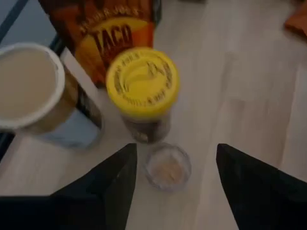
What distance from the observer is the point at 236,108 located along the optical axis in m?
0.392

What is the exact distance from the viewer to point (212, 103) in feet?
1.298

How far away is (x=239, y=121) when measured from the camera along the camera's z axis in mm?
385

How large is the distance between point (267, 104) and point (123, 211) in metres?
0.394

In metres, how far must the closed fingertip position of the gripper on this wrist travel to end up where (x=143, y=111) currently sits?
0.035

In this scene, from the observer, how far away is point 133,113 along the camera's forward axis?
13.1cm

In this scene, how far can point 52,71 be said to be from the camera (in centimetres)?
13.4

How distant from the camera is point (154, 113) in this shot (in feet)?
0.427

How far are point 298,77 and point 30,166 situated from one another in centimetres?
53.9

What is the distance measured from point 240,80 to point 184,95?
118mm

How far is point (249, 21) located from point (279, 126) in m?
0.241

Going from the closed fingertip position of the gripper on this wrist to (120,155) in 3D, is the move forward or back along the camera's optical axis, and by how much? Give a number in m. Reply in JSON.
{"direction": "back", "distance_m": 0.021}

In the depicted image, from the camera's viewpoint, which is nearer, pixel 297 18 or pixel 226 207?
pixel 226 207

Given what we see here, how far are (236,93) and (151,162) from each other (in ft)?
0.694

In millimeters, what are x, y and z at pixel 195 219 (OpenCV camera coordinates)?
(69, 173, 337)

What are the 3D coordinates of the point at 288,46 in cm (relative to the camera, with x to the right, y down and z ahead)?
(28.8, -14.7, 43.1)

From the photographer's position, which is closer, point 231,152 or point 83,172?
point 231,152

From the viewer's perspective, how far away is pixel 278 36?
0.439 m

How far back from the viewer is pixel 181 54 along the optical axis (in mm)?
429

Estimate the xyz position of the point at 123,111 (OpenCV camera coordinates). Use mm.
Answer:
(-19, -3, 131)

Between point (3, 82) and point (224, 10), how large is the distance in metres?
0.466

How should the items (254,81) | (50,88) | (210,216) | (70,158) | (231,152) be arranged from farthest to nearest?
(254,81) → (70,158) → (210,216) → (50,88) → (231,152)

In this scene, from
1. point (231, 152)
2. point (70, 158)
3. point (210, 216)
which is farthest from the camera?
point (70, 158)

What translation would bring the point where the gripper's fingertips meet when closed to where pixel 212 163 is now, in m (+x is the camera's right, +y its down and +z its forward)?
(0.092, 0.065, 0.254)

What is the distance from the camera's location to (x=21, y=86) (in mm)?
132

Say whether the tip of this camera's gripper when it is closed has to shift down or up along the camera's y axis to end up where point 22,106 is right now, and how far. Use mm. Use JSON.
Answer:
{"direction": "up", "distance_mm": 25}

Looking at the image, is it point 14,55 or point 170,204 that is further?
point 170,204
